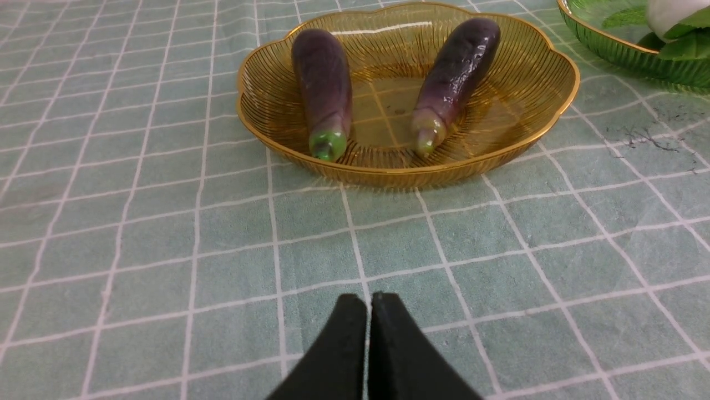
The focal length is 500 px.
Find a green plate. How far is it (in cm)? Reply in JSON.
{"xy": [605, 21], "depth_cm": 48.7}
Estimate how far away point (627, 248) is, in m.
0.283
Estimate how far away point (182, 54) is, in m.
0.513
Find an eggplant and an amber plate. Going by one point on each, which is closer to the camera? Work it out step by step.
Eggplant: pixel (464, 59), depth ≈ 38.6 cm
Amber plate: pixel (392, 36), depth ≈ 45.7 cm
Depths: 38.6 < 45.7
Answer: eggplant
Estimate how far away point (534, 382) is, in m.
0.228
